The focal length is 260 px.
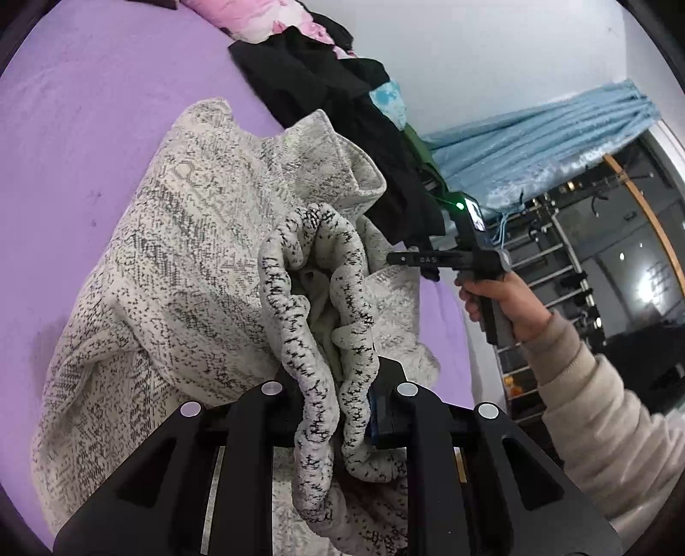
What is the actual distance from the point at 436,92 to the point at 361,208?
123.1 centimetres

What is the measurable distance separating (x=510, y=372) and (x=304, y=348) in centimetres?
137.4

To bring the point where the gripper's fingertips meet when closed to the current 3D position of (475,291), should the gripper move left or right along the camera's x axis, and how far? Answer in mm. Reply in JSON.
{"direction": "right", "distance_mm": 167}

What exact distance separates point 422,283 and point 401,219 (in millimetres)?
206

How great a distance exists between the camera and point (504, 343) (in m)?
0.291

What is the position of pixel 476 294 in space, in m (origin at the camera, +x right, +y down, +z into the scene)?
(0.171, 0.021, 0.297)

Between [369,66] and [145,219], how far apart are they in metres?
0.879

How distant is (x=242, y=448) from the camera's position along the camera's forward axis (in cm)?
5.5

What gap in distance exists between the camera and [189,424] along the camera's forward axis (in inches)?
2.39

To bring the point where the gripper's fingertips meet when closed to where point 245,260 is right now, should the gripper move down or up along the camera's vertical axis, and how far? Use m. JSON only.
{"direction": "up", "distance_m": 0.048}

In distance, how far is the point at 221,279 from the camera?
0.175m

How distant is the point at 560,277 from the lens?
3.400ft

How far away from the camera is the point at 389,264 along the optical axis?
364 millimetres

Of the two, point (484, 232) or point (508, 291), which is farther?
point (484, 232)

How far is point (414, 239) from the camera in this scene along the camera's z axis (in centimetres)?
65.8

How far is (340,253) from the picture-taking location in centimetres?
8.7

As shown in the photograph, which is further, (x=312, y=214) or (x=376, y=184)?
(x=376, y=184)

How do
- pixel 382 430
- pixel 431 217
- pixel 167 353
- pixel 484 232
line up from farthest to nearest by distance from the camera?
pixel 431 217 → pixel 484 232 → pixel 167 353 → pixel 382 430

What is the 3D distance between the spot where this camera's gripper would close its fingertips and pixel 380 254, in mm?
346

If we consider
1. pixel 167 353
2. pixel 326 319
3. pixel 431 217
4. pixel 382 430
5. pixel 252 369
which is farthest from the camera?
pixel 431 217

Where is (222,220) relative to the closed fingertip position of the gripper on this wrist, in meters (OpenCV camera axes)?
(-0.089, -0.078, 0.054)

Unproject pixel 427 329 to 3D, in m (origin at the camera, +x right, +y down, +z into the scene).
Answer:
(0.195, 0.116, 0.552)

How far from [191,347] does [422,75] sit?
1429mm

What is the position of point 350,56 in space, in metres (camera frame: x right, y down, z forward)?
(0.040, -0.800, 0.699)

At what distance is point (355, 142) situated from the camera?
44.2 cm

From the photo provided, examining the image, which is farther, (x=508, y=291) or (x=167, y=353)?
(x=508, y=291)

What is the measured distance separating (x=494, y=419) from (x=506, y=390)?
1.282 metres
